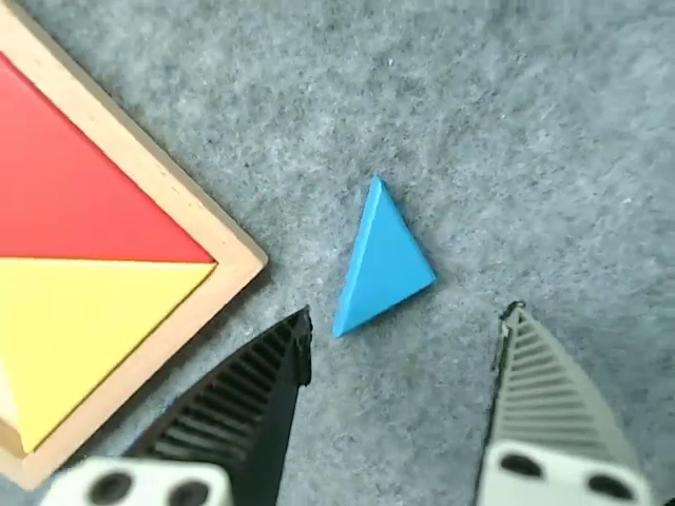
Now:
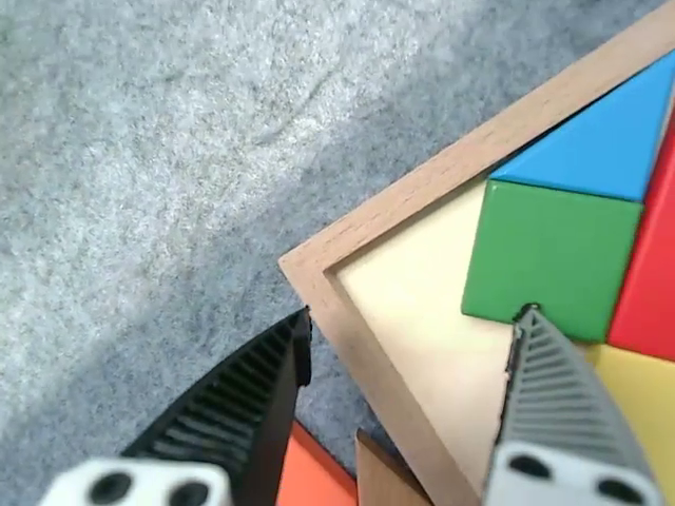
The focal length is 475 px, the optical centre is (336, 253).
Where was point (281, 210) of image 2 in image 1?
out of view
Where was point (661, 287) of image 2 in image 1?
[15, 201]
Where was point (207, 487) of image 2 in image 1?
on the gripper
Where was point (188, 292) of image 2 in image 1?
out of view
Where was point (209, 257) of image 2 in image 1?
out of view
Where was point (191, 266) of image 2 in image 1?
out of view
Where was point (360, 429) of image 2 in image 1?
out of view
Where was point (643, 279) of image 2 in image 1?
[0, 198]
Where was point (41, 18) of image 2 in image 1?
out of view
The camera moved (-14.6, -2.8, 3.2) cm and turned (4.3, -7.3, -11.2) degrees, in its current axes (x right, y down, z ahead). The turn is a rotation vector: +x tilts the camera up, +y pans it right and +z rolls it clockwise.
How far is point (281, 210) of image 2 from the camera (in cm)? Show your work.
In image 1: out of view, so can't triangulate
Depth ≈ 14.2 cm
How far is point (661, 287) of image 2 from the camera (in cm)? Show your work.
In image 1: (15, 201)
Lens distortion: small
Corrected for the turn = (15, 201) rotated by (-4.3, 7.3, 11.2) degrees = (110, 188)
Shift in x = 110 − 661 = -551 px
Pixels from centre = 110 − 336 = -226 px
Depth = (focal length × move right − pixels from centre × move ahead) ÷ shift = (475 × (-14.6) − (-226) × 3.2) ÷ (-551) = (-6935 − (-723.2)) ÷ (-551) = -6211.8 ÷ (-551) = 11.3 cm
